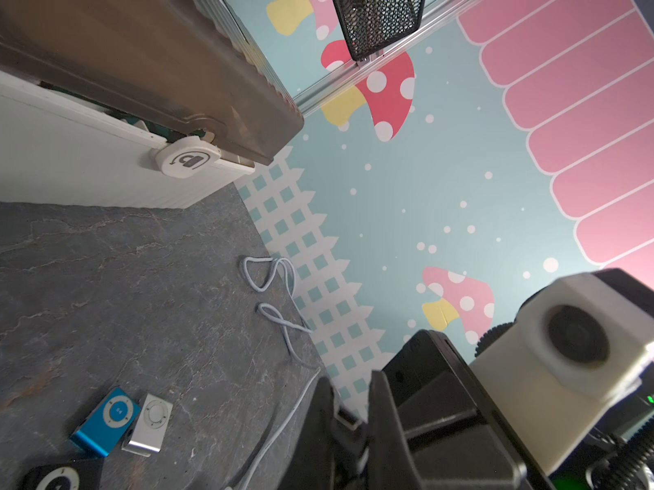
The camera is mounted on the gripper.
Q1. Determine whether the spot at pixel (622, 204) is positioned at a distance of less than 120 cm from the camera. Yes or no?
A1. yes

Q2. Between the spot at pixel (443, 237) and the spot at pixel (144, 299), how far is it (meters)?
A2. approximately 0.560 m

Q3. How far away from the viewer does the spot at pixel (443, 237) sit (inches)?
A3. approximately 24.1 in

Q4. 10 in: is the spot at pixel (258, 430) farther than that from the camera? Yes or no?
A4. yes

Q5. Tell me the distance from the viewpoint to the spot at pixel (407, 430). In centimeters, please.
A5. approximately 11.1 cm

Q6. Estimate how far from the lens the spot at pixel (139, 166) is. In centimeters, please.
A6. approximately 26.8 cm

